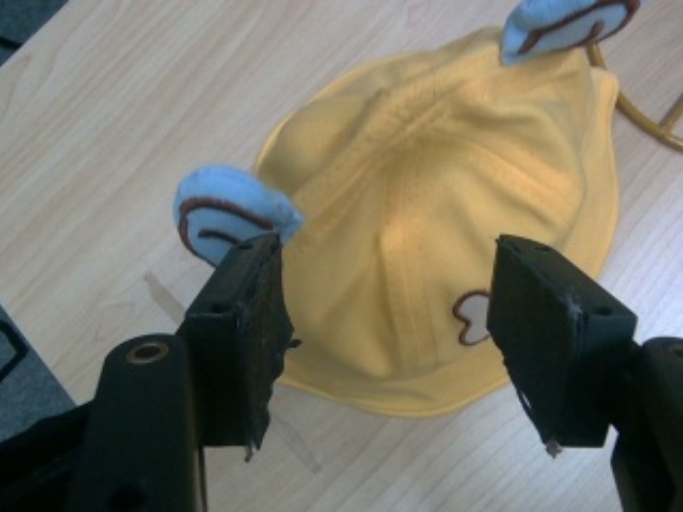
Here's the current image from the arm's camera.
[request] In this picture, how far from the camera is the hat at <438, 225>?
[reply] The hat at <438, 225> sits about 0.158 meters away.
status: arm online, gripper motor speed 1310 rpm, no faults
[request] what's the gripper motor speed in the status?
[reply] 1310 rpm
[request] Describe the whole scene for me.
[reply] A yellow fabric hat with two blue ears and a small heart patch lies on a light wood-grain surface. Two black gripper fingers reach in from the bottom left and right, and a curved tan object shows at the upper right. Some dark grey floor or carpet is visible along the left edge.
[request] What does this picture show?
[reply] A black two-fingered gripper is over a yellow hat with blue ears on a light wood-grain surface.
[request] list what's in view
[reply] Yellow hat with blue ears, black gripper fingers, wood-grain surface, curved tan object
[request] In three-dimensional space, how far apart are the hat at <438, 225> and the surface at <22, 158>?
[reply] Straight line: 0.293 meters.
